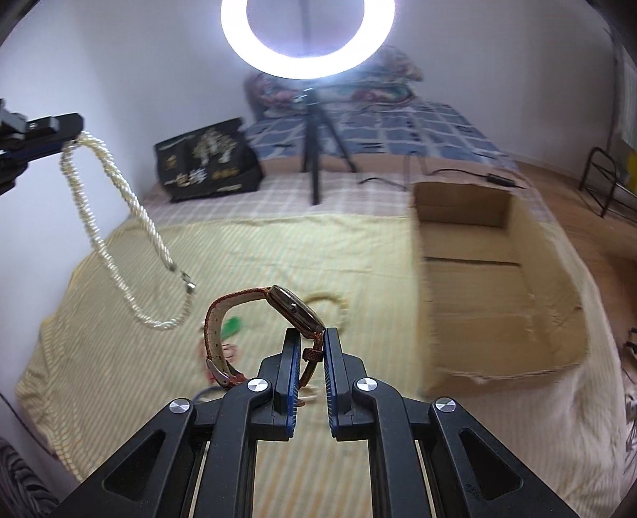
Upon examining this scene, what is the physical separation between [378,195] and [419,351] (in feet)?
0.932

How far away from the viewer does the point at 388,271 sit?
0.964 ft

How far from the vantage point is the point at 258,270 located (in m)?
0.323

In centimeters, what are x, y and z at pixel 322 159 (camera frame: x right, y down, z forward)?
(1.1, -23.3, 56.5)

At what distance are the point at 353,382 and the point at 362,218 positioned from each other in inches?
12.38

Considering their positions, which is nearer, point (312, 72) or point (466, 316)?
point (466, 316)

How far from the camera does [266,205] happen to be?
0.437m

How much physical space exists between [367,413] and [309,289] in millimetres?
226

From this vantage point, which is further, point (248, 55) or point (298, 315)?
point (248, 55)

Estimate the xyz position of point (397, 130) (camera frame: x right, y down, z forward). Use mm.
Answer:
(270, -439, 766)

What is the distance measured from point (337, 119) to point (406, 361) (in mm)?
960

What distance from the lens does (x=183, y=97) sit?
63.6cm

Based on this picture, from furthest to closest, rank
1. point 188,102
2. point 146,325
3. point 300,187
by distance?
point 188,102 → point 300,187 → point 146,325

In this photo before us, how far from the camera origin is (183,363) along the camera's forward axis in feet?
0.768

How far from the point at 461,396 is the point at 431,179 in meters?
0.401

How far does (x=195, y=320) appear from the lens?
27.5 cm

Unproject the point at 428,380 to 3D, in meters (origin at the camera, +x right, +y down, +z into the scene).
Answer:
(0.085, 0.092, 0.168)

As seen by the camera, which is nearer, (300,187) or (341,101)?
(300,187)

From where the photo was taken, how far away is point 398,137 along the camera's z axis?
2.303ft

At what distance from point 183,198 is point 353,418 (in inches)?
22.86

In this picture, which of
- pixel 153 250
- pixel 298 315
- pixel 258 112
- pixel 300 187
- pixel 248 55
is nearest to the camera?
pixel 298 315

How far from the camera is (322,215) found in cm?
38.1

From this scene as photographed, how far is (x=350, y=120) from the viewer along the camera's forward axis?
88.9cm
